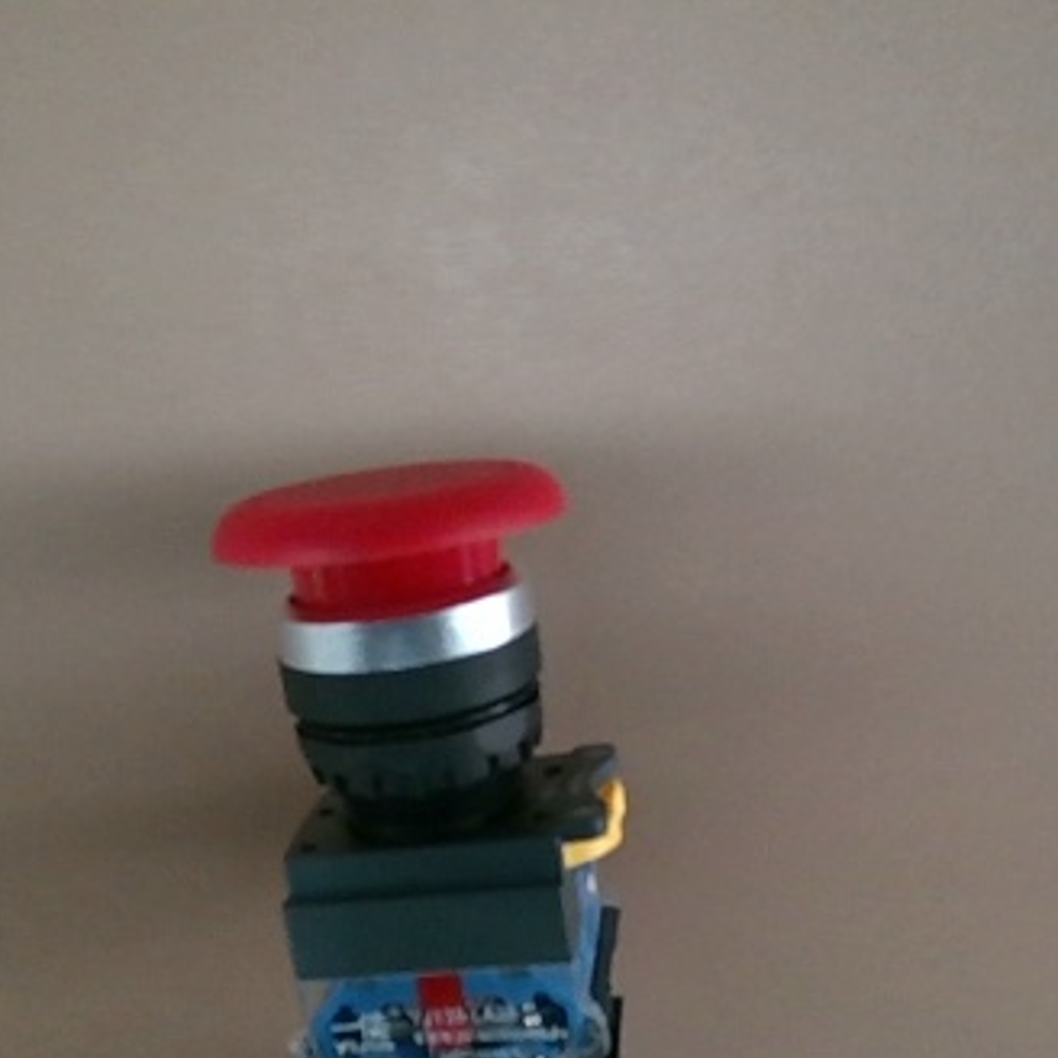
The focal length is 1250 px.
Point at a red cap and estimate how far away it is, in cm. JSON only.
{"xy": [372, 543], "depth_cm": 14.4}
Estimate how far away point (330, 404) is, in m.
0.34
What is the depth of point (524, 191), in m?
0.33
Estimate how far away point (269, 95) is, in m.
0.32
